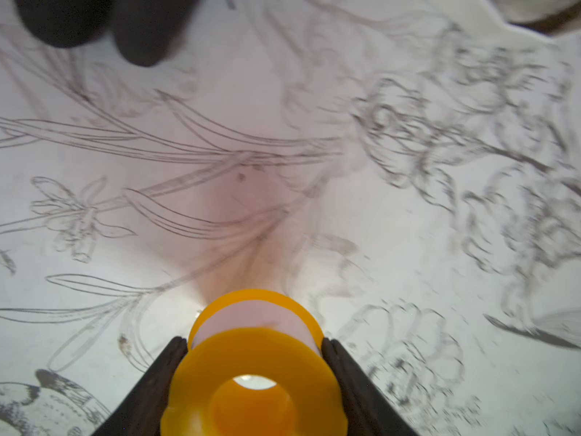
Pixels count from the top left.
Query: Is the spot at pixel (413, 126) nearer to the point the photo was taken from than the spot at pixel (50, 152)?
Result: No.
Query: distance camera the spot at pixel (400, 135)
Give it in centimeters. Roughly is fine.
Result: 14
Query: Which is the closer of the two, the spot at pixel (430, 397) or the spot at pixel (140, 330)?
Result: spot at pixel (140, 330)
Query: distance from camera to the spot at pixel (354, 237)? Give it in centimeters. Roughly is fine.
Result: 14
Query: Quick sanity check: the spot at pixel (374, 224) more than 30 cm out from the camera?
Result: No.
